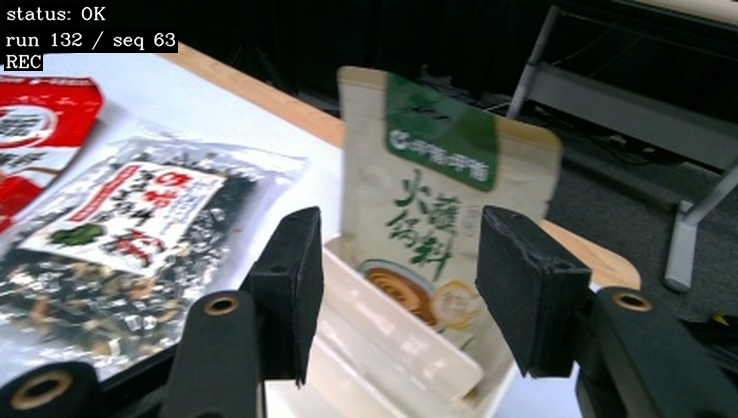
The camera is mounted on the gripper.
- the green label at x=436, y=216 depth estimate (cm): 21.9
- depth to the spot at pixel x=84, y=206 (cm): 31.2
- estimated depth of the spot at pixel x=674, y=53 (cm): 148.1
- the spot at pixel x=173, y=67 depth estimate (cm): 54.5
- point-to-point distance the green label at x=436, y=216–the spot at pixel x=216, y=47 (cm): 162.5
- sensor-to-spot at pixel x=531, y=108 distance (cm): 195.2
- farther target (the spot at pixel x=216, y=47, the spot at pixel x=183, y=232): spot at pixel x=216, y=47
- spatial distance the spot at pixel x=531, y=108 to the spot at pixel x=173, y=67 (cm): 183.5
